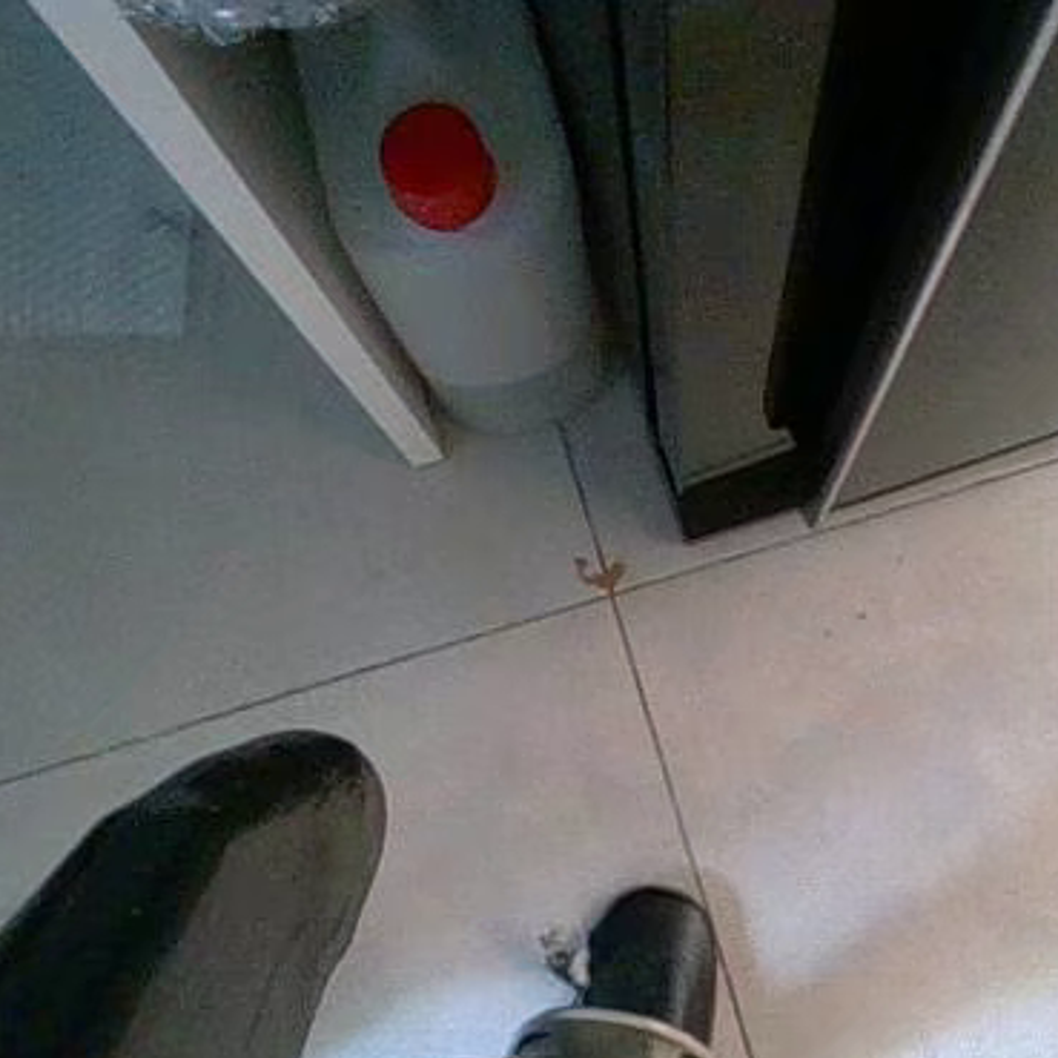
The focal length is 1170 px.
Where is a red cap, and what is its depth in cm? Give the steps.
Location: (451, 202)
Opposite edges: (408, 108), (466, 224)
Apparent size = sqrt((466 - 408)**2 + (224 - 108)**2) = 130 px
True size ~ 4.9 cm
Depth = focal length * true size / apparent size = 1170 * 4.9 / 130 = 44.1 cm
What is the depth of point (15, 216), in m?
0.695
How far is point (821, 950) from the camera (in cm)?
64.5
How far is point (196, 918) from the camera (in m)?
0.069
